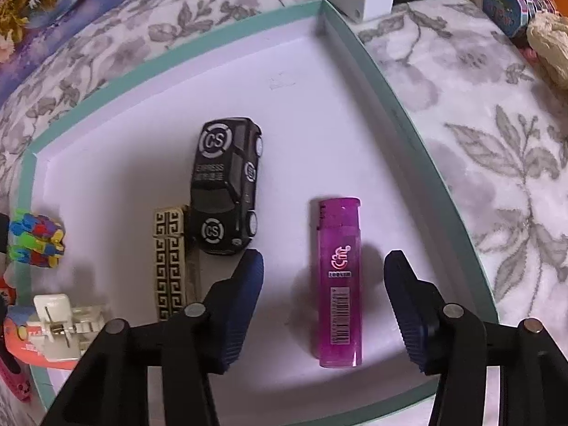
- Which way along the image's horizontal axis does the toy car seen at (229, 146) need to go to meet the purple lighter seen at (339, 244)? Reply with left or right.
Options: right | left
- right
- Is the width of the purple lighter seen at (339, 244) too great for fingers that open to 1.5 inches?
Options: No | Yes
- No
